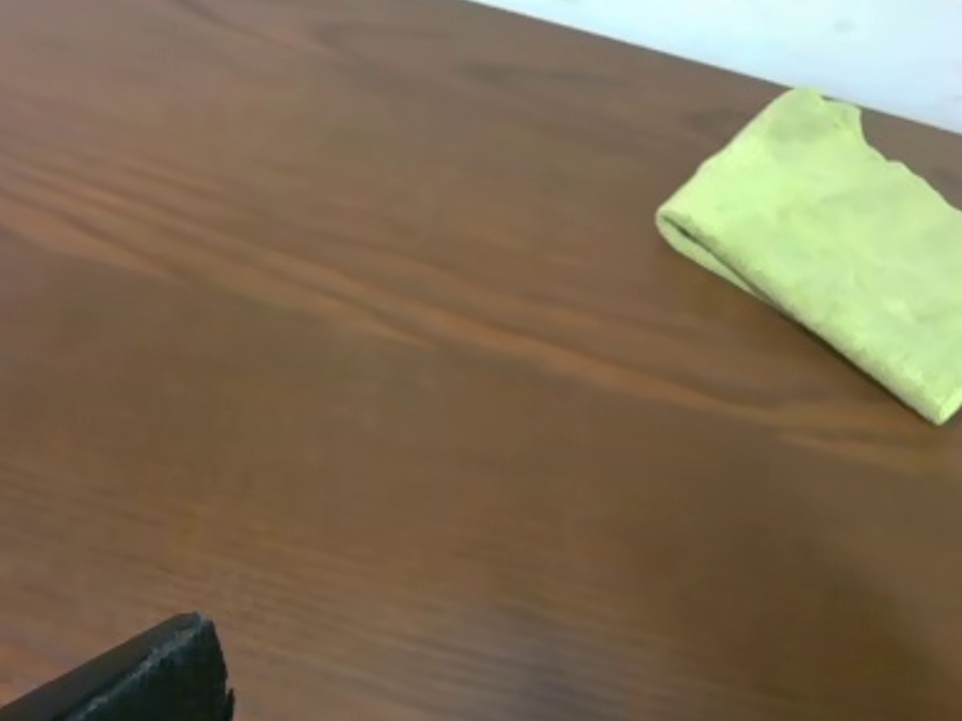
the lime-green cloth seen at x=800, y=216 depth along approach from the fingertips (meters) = 0.343
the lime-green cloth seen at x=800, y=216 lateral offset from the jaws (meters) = 0.097 to the right
